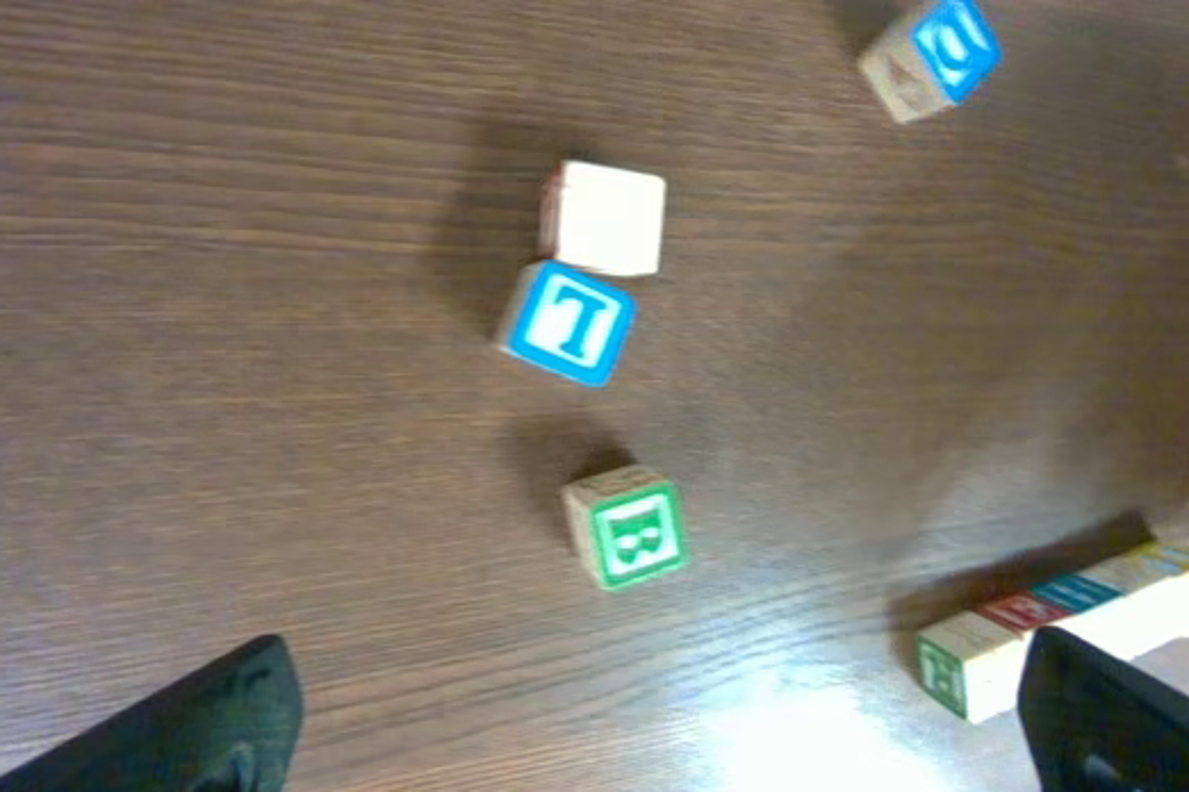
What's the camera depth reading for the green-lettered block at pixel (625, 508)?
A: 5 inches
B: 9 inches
B
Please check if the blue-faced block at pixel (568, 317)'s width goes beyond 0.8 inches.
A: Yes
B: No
A
